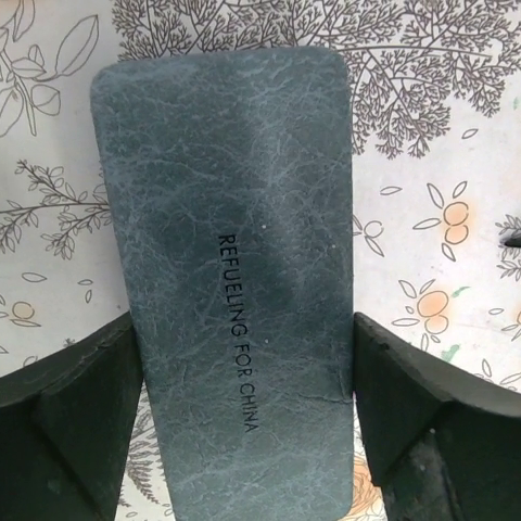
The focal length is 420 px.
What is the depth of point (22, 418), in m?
0.067
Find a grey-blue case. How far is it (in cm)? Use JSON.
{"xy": [225, 147], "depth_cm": 10.7}
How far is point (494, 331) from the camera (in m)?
0.175
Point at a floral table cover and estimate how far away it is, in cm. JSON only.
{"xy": [475, 100], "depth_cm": 14.3}
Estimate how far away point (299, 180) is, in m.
0.111
